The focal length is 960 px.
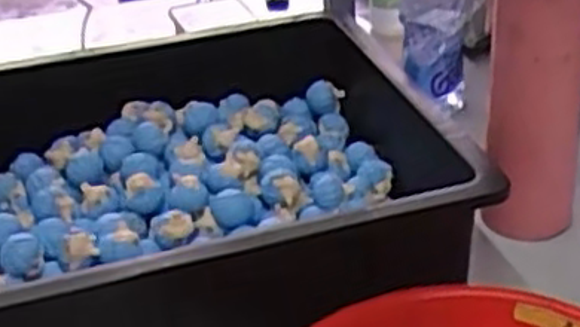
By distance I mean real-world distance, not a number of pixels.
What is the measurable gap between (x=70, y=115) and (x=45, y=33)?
0.327 m

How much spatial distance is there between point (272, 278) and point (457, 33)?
13.83 inches

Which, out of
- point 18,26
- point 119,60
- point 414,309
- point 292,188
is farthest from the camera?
point 18,26

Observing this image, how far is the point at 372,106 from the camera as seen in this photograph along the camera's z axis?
808mm

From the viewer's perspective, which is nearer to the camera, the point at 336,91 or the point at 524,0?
the point at 524,0

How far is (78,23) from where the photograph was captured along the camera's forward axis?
1.092 meters

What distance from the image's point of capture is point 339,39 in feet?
2.612

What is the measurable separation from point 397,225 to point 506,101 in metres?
0.123

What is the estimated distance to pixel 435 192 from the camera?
58.2 centimetres

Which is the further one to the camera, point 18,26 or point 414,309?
point 18,26

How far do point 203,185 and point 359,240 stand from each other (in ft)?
0.506

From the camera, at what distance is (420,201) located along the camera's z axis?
0.580m

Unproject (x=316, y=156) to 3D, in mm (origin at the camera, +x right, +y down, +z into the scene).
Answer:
(20, -5, 723)

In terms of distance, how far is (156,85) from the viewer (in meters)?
0.799

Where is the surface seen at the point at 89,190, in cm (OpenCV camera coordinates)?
(-14.1, 2.0, 69.2)

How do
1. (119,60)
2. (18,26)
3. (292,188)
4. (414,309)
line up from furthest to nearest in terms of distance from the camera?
(18,26)
(119,60)
(292,188)
(414,309)

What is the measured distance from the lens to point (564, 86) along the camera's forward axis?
63.9 cm

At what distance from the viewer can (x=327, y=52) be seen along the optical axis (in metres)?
0.798

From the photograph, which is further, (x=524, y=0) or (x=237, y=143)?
(x=237, y=143)

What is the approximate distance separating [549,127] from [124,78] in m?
0.344

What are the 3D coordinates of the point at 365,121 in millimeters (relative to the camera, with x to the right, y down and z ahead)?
(63, -36, 808)

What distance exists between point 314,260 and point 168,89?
263 mm

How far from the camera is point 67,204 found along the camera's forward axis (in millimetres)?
679
